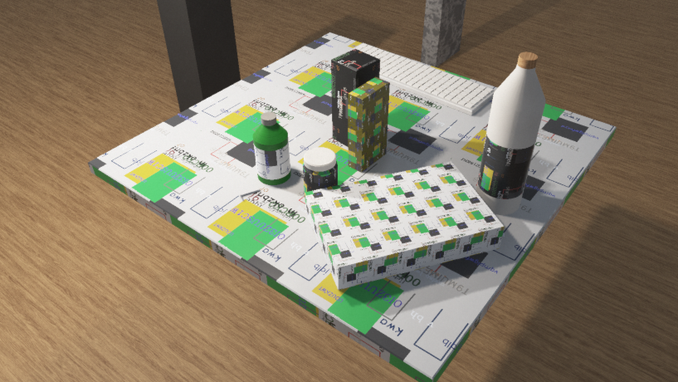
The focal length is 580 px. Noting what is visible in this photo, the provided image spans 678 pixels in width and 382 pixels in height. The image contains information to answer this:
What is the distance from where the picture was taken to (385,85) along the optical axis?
1141 mm

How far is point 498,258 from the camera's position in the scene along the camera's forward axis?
1.02 metres

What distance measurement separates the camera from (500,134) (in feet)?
3.29

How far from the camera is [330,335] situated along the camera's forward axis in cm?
199.0

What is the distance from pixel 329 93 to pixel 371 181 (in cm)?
44.1

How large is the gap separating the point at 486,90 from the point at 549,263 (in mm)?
1063

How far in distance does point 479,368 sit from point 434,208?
1.05m

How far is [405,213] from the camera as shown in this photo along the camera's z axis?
1.03 meters

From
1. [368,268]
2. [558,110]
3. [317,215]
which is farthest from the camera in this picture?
[558,110]

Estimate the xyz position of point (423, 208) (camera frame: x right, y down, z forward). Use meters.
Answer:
(0.153, 0.032, 1.039)

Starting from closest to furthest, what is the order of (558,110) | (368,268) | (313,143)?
(368,268) < (313,143) < (558,110)

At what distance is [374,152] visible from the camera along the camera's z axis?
121.9 cm

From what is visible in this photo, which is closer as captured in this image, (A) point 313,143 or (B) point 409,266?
(B) point 409,266

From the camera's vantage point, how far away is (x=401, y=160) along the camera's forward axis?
1243 mm

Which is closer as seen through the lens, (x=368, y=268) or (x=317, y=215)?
(x=368, y=268)

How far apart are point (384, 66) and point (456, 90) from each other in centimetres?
21.5

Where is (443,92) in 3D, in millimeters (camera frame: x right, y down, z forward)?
(261, -246, 1434)

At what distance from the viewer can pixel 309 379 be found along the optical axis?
186.0 cm

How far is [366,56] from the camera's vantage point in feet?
3.91

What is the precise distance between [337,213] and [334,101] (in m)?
0.32

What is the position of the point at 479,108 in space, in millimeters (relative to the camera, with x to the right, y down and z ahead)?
(342, -201, 1398)

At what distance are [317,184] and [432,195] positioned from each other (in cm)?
21.6
